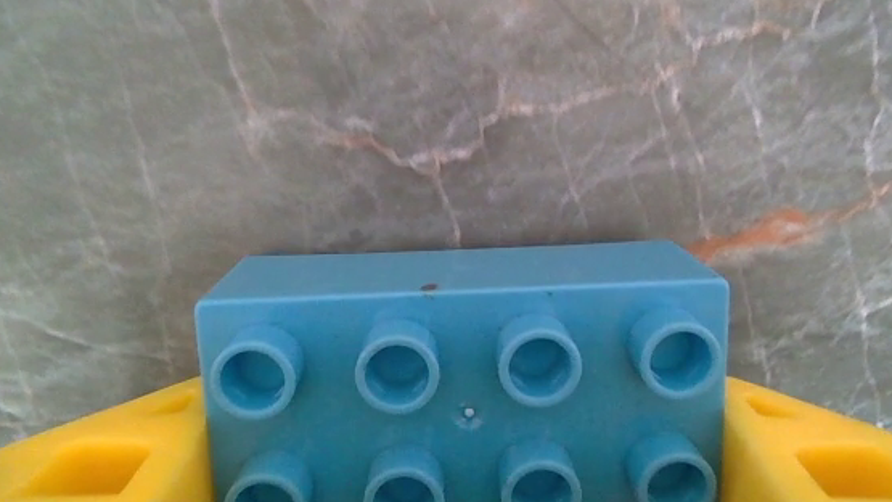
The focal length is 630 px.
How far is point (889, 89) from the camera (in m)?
0.100
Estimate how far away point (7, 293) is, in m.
0.093
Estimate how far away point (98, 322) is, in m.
0.094
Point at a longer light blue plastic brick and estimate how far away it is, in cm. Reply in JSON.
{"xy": [400, 395], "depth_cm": 7.5}
